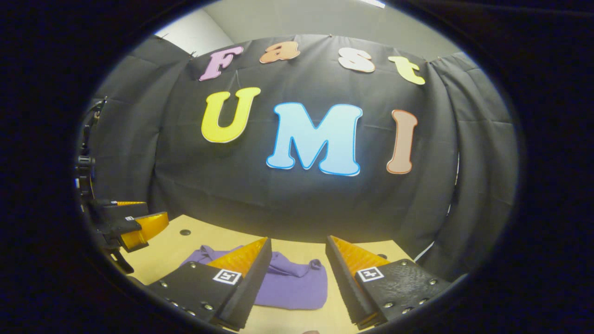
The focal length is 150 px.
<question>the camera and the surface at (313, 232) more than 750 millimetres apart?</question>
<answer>no</answer>
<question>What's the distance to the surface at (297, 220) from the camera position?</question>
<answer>roughly 574 millimetres</answer>
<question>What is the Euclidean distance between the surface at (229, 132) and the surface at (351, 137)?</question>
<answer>roughly 502 millimetres</answer>
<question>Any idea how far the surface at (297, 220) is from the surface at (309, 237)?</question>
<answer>roughly 112 millimetres</answer>
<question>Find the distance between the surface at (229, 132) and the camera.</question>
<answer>roughly 586 millimetres</answer>
